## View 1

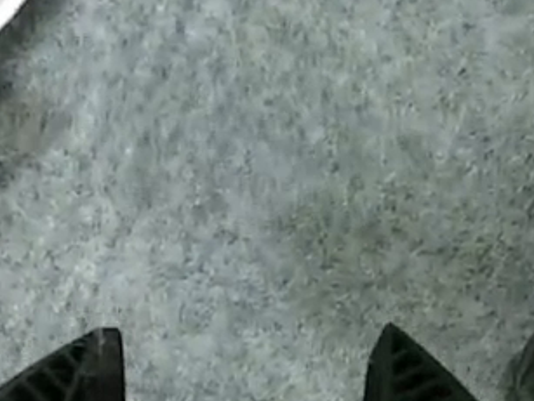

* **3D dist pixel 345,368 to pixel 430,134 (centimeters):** 5.6
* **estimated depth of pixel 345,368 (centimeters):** 18.5
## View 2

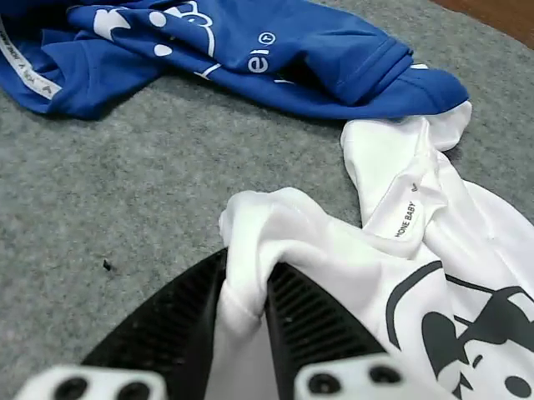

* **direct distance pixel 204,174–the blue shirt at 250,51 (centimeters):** 9.5
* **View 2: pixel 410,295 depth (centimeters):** 17.9
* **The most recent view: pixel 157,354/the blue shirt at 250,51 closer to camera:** pixel 157,354
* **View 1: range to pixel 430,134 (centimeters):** 18.1
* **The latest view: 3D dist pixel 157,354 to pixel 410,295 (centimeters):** 13.5
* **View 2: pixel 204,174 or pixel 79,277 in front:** pixel 79,277
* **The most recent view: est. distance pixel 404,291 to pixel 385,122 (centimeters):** 11.8
